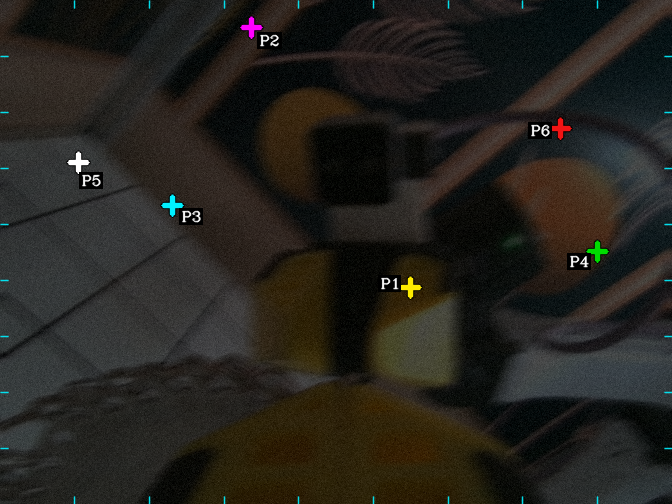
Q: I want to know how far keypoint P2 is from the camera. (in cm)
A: 60.8
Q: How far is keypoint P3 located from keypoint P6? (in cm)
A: 63.1
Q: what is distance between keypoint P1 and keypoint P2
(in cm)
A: 59.0
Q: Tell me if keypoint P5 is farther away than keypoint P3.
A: no
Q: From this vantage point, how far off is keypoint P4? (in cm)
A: 67.9
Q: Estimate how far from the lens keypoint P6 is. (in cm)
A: 62.1
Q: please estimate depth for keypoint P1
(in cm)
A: 15.4
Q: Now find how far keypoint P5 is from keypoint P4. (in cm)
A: 79.2
